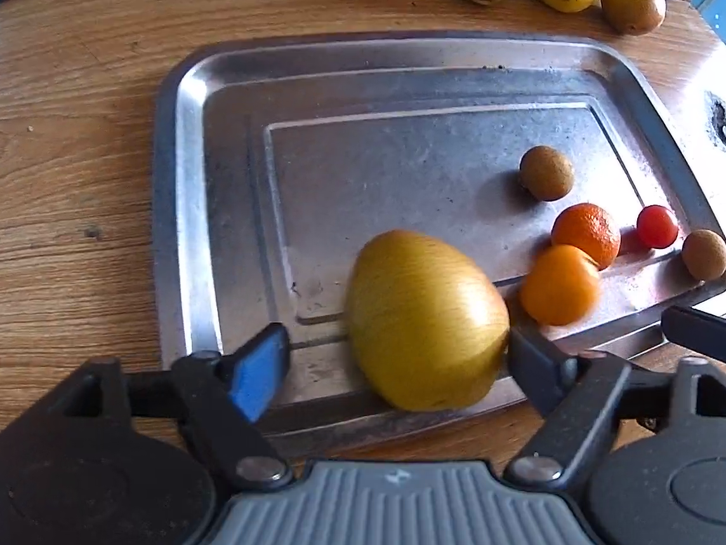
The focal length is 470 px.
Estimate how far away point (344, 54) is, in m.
0.240
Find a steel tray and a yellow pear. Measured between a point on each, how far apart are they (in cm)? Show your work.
Steel tray: pixel (173, 191), depth ≈ 17.8 cm
Yellow pear: pixel (427, 318), depth ≈ 13.0 cm
Difference across the image ≈ 10.7 cm
Depth difference = 17.8 − 13.0 = 4.8 cm
Straight-line distance = √(difference across the image² + depth difference²) = √(10.7² + 4.8²) = 11.7 cm
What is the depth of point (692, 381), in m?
0.077
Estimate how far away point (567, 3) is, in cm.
29.5
